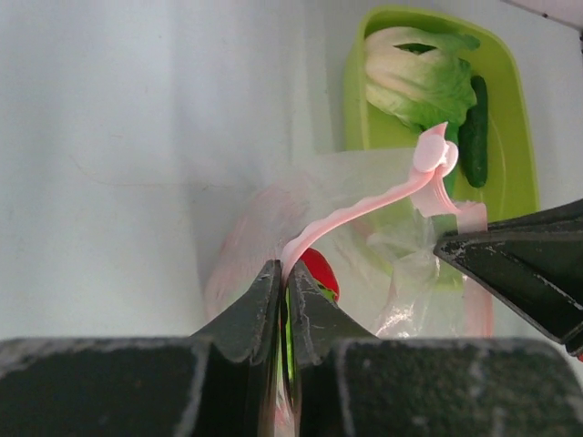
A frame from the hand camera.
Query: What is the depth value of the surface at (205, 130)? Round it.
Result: 45 centimeters
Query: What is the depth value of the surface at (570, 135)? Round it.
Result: 73 centimeters
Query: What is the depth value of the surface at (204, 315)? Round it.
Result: 42 centimeters
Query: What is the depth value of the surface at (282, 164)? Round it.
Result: 48 centimeters
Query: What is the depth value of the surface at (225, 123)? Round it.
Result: 46 centimeters
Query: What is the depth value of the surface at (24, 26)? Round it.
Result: 39 centimeters
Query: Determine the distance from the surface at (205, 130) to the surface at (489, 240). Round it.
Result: 33 centimeters
